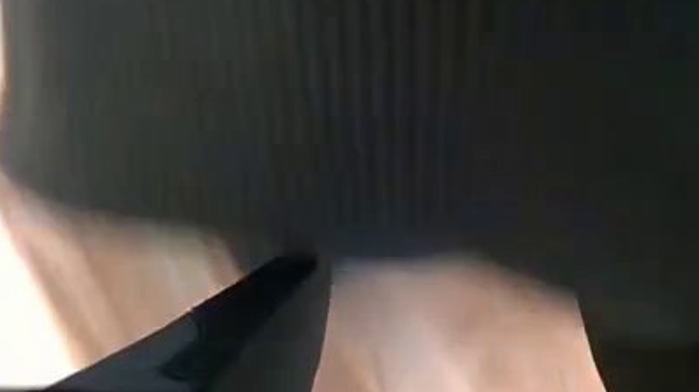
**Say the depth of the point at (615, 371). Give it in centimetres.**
Estimated at 8.8 centimetres.

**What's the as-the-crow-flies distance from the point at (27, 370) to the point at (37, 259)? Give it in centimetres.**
Just about 2.5 centimetres.

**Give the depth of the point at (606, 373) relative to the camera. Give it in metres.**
Somewhere near 0.092 metres.

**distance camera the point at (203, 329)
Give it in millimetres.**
About 70 millimetres.

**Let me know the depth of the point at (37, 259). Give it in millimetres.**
That's 139 millimetres.

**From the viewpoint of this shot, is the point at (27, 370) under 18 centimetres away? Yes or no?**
Yes.

